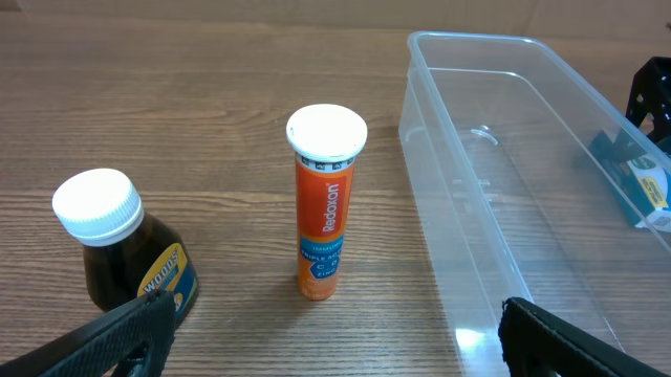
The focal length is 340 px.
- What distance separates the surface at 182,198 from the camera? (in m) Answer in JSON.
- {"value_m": 0.287}
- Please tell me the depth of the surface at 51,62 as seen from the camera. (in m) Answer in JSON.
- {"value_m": 0.423}
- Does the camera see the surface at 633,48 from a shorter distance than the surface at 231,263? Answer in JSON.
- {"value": false}
